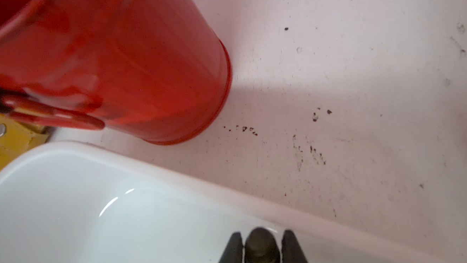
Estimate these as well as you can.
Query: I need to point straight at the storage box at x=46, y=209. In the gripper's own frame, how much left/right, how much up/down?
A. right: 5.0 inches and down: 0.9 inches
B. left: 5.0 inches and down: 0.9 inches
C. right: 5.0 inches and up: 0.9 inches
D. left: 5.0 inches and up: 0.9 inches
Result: B
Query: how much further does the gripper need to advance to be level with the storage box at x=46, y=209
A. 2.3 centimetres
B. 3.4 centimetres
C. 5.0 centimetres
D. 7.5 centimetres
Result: B
